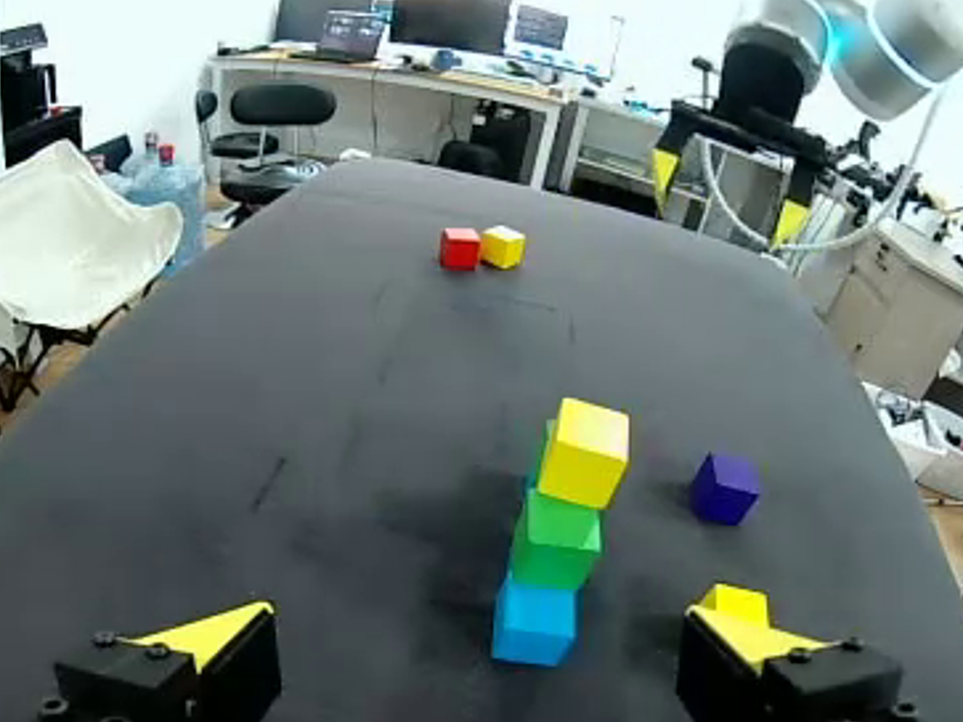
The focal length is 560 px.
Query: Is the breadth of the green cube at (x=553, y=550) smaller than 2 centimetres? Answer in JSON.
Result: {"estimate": false}
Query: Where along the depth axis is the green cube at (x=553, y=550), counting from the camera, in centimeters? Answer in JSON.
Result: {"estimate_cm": 21.6}
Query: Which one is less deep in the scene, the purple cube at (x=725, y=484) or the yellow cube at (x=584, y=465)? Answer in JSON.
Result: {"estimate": "yellow cube"}
